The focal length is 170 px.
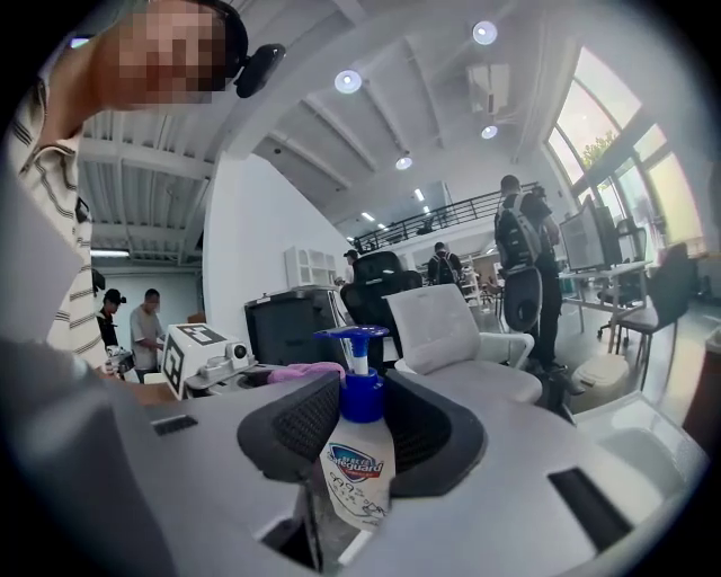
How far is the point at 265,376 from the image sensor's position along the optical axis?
0.164 meters

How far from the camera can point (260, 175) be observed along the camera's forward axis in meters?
2.266

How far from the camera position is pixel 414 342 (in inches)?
29.67

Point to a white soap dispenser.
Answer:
(357,462)

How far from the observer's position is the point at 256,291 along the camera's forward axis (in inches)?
77.50

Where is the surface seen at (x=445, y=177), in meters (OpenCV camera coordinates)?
(2.952, -3.862, 4.981)

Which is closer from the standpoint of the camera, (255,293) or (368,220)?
(255,293)

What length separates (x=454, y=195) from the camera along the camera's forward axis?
506.2 centimetres

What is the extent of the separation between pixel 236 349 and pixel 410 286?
893 millimetres

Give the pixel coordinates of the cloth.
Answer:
(299, 370)

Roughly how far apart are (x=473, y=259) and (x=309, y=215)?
566.9cm

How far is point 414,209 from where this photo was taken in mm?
6044

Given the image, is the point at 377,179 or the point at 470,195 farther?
the point at 377,179

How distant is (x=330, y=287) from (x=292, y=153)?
556.2 cm

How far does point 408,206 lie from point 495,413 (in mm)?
6806

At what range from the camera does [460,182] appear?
477.3 cm

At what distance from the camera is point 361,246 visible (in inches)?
247.60

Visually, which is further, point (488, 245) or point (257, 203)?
point (488, 245)

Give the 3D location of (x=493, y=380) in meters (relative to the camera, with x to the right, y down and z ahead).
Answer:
(0.553, 0.383, 0.551)
